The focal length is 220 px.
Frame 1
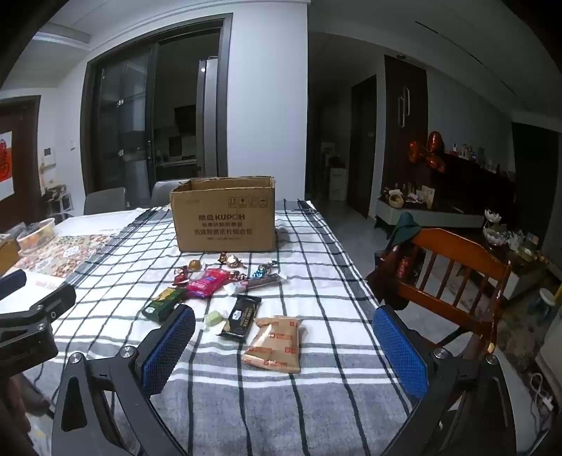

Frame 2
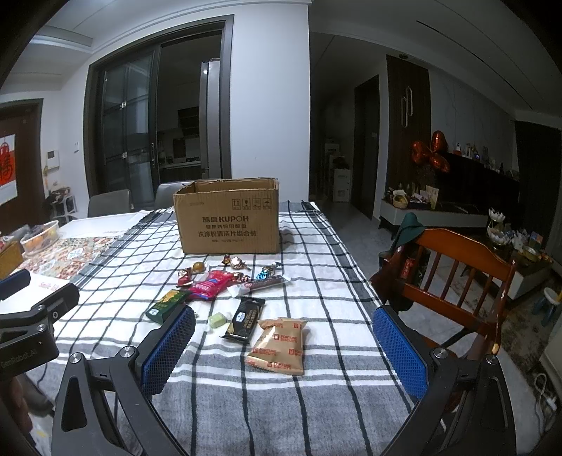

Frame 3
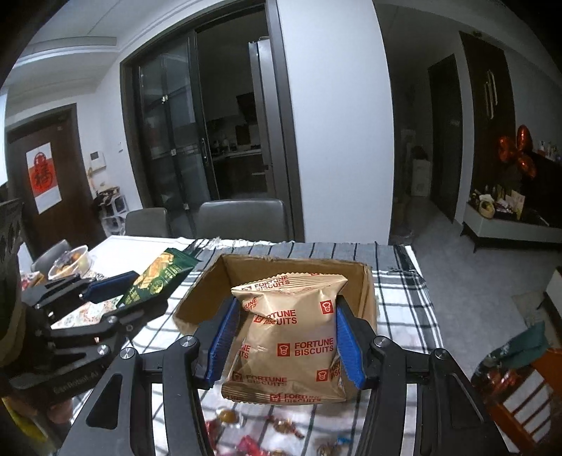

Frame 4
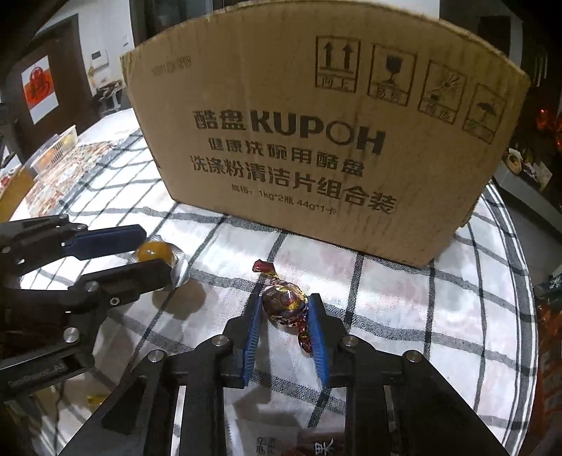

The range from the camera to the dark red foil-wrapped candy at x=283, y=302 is 0.115m.
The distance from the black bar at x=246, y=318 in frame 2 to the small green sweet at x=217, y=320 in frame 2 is 0.044m.
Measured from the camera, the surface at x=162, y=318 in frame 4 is 0.125m away.
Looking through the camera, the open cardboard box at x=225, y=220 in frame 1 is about 0.456m away.
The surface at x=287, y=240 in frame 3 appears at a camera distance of 0.711m.
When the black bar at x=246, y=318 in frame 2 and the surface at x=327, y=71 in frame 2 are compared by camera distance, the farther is the surface at x=327, y=71 in frame 2.
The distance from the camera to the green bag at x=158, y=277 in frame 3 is 0.152m.
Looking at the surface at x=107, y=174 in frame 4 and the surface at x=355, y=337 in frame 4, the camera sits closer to the surface at x=355, y=337 in frame 4.
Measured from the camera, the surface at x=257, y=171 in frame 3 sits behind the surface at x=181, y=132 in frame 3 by 1.940m.
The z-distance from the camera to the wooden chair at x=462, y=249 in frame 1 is 0.414m.
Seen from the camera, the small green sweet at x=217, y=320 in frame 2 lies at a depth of 0.293m.
